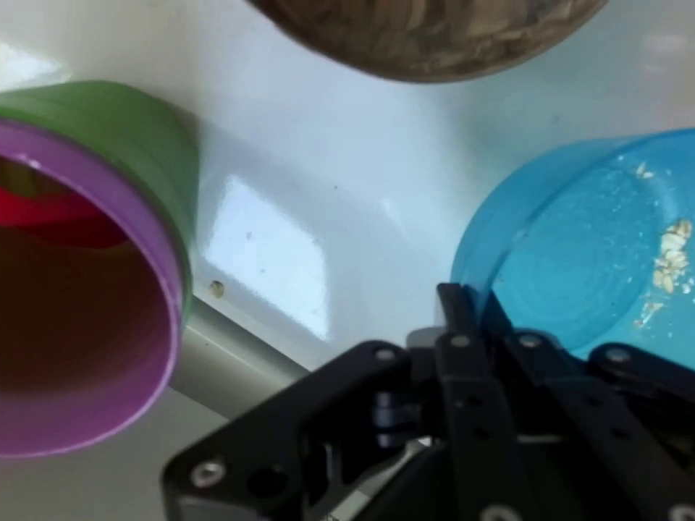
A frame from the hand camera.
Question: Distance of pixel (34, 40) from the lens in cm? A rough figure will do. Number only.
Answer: 18

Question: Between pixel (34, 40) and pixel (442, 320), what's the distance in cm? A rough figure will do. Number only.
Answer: 16

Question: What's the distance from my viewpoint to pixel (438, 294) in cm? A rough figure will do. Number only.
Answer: 16

